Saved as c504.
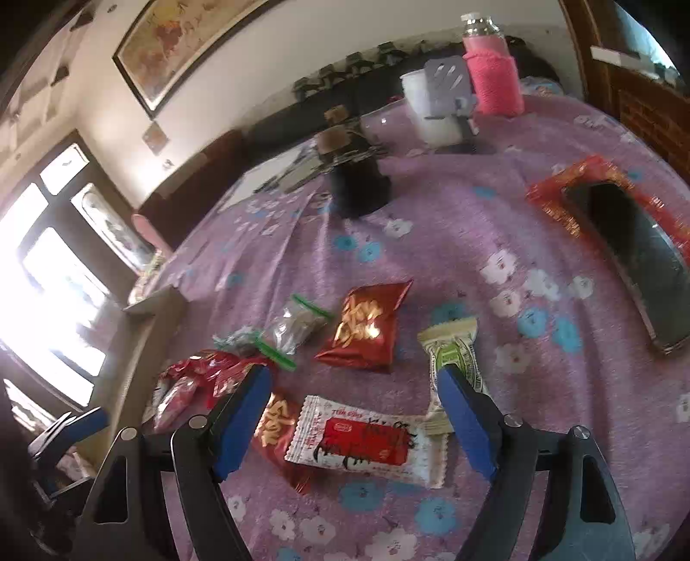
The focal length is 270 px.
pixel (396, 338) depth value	0.16 m
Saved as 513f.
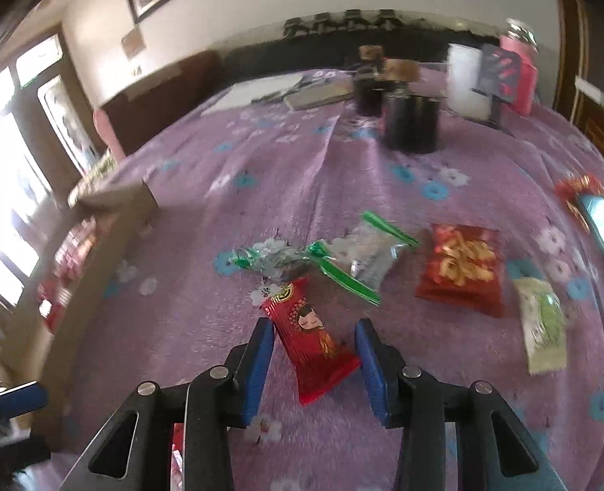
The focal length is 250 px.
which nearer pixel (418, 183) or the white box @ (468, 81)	pixel (418, 183)
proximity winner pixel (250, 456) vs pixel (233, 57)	pixel (250, 456)
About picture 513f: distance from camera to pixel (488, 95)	0.21 m
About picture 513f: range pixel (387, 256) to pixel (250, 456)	0.13 m
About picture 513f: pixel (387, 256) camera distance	0.14 m
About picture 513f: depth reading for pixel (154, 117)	1.12 m
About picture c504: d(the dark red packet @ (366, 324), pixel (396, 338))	0.02 m
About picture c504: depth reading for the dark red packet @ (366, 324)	0.16 m
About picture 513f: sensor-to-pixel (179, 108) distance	1.25 m
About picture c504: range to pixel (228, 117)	1.50 m
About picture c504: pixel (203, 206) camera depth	1.36 m
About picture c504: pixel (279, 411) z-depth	0.14 m
